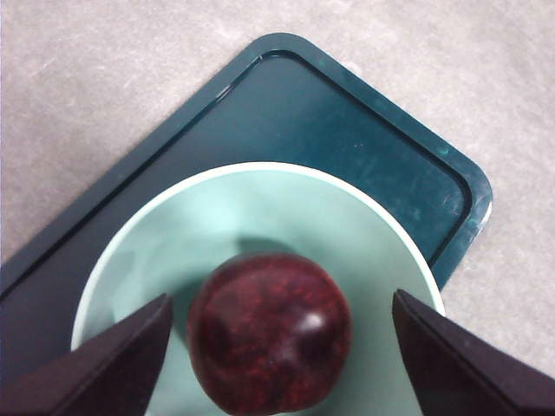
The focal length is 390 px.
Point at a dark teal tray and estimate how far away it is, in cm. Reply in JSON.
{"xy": [347, 130], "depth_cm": 22.4}
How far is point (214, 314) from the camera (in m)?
0.136
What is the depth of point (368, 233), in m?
0.156
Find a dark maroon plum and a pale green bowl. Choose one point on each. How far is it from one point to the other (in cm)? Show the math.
Dark maroon plum: pixel (270, 329), depth ≈ 12.9 cm
Pale green bowl: pixel (261, 204), depth ≈ 17.1 cm
Difference across the image ≈ 4.2 cm
Depth difference = 17.1 − 12.9 = 4.2 cm
Total distance = √(difference across the image² + depth difference²) = √(4.2² + 4.2²) = 5.9 cm
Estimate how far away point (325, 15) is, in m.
0.254
